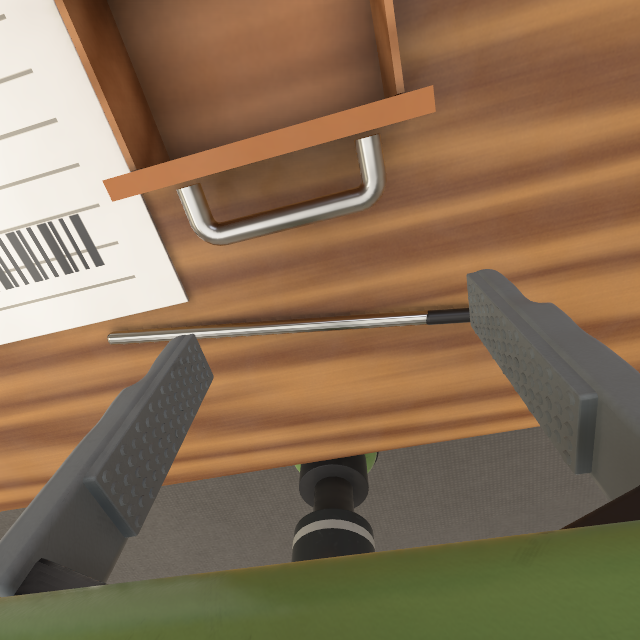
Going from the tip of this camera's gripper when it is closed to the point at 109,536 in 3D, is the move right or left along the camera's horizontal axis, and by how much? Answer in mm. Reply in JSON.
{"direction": "left", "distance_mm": 55}

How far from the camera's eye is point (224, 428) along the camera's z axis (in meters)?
0.409

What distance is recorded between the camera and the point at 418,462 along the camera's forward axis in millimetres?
1466

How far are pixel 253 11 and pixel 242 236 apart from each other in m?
0.134

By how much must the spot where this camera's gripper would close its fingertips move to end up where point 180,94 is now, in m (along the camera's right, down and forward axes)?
(-0.096, -0.153, 0.104)

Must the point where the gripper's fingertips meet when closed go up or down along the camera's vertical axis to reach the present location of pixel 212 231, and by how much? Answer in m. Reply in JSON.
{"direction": "up", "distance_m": 0.063}

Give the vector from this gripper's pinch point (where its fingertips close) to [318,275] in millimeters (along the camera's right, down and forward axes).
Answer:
(-5, -42, 180)

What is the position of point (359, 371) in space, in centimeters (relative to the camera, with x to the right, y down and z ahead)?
(3.9, 5.0, 37.0)

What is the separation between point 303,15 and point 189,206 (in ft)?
0.443

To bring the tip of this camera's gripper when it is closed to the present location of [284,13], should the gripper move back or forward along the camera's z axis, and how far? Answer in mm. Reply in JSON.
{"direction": "forward", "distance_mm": 83}

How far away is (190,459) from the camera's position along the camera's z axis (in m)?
0.432

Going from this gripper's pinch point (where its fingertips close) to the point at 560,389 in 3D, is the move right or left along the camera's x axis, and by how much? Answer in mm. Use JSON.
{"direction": "right", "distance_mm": 47}

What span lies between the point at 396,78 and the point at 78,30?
0.547ft

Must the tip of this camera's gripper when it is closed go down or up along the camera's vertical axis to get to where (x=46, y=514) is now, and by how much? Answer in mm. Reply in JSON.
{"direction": "down", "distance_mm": 37}

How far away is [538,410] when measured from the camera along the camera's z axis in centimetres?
9.2

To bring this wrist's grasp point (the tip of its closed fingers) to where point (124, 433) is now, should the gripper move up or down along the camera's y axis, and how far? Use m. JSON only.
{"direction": "down", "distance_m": 0.026}

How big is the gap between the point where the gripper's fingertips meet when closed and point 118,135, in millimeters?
174

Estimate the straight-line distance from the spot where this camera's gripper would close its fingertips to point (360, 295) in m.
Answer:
0.191

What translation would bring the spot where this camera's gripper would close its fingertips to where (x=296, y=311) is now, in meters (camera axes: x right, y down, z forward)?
(-0.025, -0.011, 0.196)

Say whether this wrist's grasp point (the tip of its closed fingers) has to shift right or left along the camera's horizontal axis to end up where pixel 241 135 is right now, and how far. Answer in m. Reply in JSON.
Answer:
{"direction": "left", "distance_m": 0.058}
